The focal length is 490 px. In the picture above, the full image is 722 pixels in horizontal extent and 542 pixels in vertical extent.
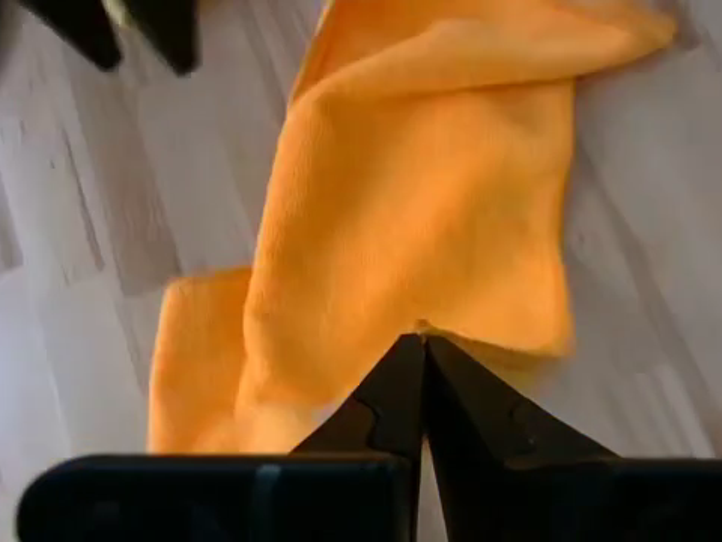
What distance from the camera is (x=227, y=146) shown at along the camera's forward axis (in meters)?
0.285

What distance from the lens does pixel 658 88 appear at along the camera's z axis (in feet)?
0.827

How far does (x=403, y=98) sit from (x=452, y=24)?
45 millimetres

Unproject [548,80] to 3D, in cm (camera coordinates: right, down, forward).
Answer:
(10.1, -10.2, 25.5)

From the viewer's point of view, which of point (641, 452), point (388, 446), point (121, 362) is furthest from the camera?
point (121, 362)

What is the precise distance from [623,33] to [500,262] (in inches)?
5.41

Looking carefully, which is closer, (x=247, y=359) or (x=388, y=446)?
(x=388, y=446)

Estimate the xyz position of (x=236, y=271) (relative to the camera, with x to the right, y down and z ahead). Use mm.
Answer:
(-66, 0, 265)

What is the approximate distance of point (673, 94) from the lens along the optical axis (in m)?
0.250

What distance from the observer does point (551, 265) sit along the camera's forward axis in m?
0.241

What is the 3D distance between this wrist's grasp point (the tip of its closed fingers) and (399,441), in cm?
4.9

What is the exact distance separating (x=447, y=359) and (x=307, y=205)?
177mm

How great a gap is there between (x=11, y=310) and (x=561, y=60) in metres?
0.336

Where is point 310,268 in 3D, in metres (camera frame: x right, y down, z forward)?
(-0.025, -0.001, 0.254)

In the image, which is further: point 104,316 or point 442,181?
point 104,316

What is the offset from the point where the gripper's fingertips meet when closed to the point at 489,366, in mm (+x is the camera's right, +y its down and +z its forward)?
(49, 28, 134)

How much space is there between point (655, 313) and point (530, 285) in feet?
0.209

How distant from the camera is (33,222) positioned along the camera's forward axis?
0.296 meters

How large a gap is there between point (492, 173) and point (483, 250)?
0.040m

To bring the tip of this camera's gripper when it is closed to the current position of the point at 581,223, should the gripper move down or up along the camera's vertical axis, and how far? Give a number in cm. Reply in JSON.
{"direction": "up", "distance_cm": 4.5}

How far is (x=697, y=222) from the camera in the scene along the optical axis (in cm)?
23.8

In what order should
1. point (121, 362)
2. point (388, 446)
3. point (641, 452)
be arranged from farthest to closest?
point (121, 362)
point (641, 452)
point (388, 446)

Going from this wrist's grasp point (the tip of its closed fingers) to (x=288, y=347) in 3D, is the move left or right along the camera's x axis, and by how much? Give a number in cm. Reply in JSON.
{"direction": "left", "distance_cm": 5.2}

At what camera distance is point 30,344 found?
28.4cm

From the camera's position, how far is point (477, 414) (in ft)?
0.223

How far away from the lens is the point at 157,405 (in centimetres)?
25.4

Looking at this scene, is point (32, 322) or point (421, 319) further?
point (32, 322)
